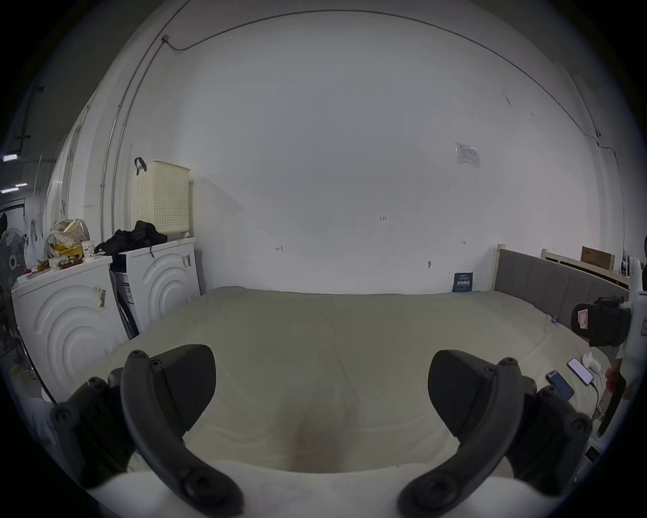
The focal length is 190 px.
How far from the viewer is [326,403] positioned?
381 millimetres

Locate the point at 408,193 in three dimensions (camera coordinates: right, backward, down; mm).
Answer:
(530, -1071, -414)

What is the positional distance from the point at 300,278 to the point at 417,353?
0.84m

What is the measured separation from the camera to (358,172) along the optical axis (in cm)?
107.2

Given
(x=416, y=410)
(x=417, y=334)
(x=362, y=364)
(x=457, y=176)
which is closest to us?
(x=416, y=410)

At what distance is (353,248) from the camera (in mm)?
1158

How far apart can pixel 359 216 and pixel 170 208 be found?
1.19m

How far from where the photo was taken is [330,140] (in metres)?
1.05

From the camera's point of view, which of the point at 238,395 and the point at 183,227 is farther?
the point at 183,227

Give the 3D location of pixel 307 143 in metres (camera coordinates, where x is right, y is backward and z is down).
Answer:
(-0.105, -1.059, -0.732)

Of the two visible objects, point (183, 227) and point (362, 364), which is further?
point (183, 227)

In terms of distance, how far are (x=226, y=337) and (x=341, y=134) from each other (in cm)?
125.3

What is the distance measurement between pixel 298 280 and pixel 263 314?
414 millimetres

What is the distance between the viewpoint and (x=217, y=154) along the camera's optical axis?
1.10m

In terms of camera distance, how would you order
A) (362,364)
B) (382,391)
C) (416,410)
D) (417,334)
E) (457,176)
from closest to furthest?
(416,410) < (382,391) < (362,364) < (417,334) < (457,176)

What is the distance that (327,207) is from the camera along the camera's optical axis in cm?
112.7

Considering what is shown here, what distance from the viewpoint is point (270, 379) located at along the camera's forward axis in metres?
0.45

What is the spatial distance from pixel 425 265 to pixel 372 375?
0.90 meters

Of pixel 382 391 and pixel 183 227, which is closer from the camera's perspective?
pixel 382 391

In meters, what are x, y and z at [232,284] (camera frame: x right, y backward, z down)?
(-0.663, -1.271, 0.178)

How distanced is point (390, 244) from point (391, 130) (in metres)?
0.75

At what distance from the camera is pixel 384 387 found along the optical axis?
425mm

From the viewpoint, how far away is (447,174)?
1.02 meters
